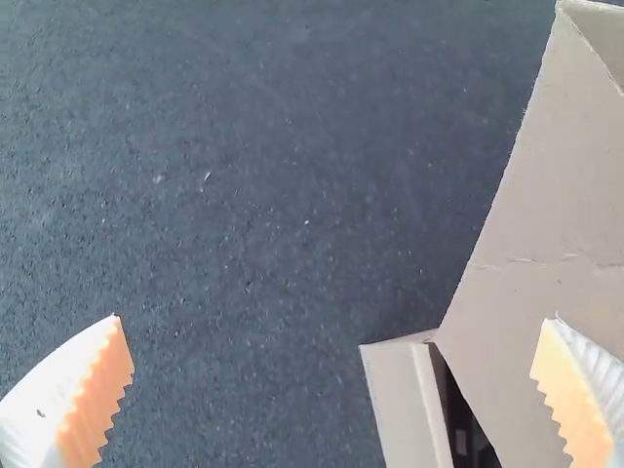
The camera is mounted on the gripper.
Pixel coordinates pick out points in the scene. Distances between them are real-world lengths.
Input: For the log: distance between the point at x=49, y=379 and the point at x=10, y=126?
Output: 227 millimeters
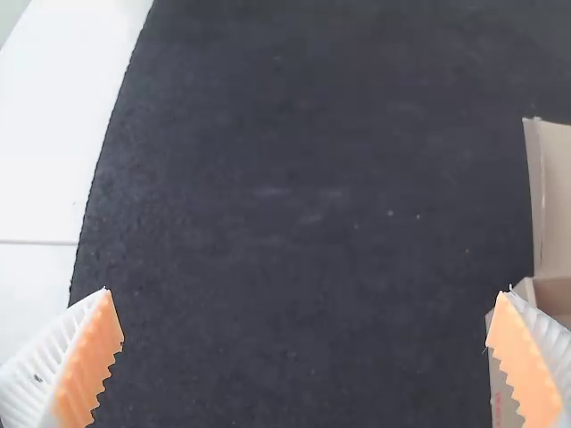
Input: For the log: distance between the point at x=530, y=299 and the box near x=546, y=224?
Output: 59 millimeters
